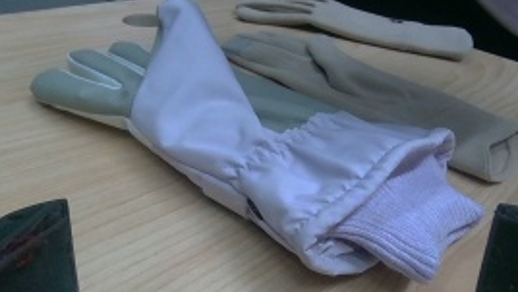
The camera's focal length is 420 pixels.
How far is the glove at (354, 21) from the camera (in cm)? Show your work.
Physical size ≈ 23.9 cm
Edge pixels: (247, 1), (471, 43)
Apparent size = √((471 − 247)² + (43 − 1)²) = 228 px
Depth = focal length × physical size / apparent size = 420 × 23.9 / 228 = 44.0 cm
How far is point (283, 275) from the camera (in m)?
0.17
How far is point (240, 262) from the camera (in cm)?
17.7
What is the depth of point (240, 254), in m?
0.18
